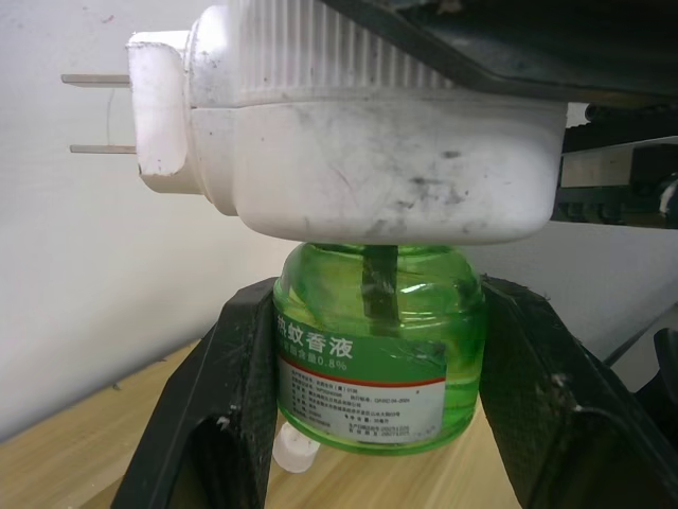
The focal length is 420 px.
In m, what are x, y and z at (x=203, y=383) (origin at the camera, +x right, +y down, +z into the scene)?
(-0.019, 0.019, 0.061)

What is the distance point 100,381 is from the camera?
254 mm

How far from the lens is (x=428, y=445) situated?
0.075 m

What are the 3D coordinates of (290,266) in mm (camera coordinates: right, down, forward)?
(-8, 3, 75)

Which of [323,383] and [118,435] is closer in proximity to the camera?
[323,383]

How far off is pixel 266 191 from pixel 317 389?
3.6cm

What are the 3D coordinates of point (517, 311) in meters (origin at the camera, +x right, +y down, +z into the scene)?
(0.030, 0.010, 0.069)

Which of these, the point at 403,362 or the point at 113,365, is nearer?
the point at 403,362

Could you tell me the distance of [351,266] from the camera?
0.068m

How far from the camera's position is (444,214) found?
54 mm

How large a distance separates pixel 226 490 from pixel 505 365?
0.155 ft

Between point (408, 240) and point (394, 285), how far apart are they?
0.013 metres

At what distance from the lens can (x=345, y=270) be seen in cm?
6.8

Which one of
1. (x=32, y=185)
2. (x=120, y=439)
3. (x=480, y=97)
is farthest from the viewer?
(x=120, y=439)

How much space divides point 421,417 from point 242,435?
0.105 ft

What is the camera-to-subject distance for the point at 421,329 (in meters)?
0.067

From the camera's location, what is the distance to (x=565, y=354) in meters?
0.061

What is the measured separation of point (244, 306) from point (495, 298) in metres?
0.044

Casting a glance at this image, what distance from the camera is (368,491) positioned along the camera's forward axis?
0.248 meters

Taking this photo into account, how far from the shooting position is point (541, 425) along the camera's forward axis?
0.200 ft

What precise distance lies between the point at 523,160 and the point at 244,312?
0.050 metres

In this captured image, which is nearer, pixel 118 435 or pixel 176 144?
pixel 176 144

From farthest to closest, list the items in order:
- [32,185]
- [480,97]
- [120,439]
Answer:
[120,439]
[32,185]
[480,97]
